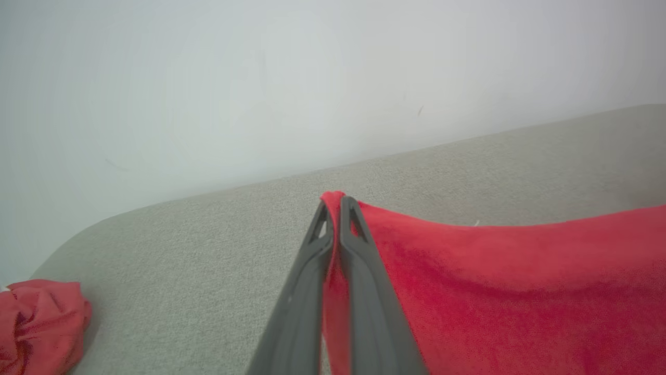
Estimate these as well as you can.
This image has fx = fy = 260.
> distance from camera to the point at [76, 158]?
42.1 cm
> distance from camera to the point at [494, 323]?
17.9 cm
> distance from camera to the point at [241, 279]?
21.5 cm
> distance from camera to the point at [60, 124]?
38.5 cm
